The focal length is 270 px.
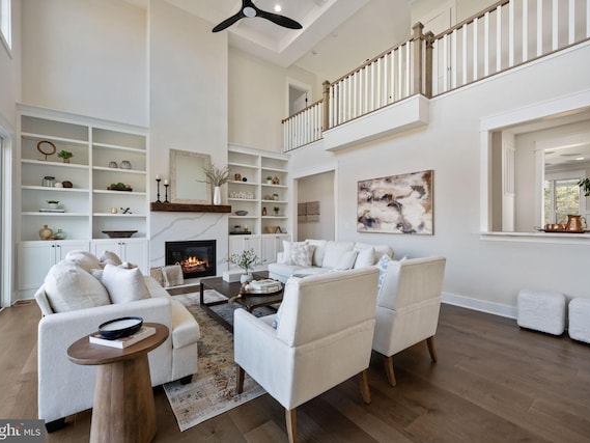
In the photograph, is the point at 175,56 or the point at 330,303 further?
the point at 175,56

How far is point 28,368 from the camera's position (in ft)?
7.48

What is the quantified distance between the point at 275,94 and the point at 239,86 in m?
1.02

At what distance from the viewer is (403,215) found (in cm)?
454

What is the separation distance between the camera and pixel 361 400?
1.84 m

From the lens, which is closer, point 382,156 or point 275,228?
point 382,156

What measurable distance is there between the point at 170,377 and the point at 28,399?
0.89 m

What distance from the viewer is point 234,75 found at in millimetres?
6687

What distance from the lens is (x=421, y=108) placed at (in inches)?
160

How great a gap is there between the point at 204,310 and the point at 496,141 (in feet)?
16.0

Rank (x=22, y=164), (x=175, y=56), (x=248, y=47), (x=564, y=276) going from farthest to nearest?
(x=248, y=47) > (x=175, y=56) > (x=22, y=164) > (x=564, y=276)

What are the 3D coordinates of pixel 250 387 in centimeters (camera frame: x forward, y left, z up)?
(201, 32, -121)

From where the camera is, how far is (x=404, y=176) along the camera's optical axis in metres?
4.53

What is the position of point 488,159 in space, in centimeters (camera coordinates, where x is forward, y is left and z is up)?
(359, -261, 84)

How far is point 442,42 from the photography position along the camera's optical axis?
4086 mm

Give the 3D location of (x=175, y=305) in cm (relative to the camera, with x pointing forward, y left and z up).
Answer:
(251, 107, -76)

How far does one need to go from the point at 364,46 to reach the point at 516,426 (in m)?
7.59

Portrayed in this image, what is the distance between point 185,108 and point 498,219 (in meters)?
6.01

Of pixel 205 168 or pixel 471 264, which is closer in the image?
pixel 471 264

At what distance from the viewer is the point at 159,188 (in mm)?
5340

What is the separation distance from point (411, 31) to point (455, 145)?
370cm

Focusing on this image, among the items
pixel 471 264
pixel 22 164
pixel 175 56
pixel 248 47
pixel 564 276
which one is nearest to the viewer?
pixel 564 276

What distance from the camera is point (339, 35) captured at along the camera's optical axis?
250 inches
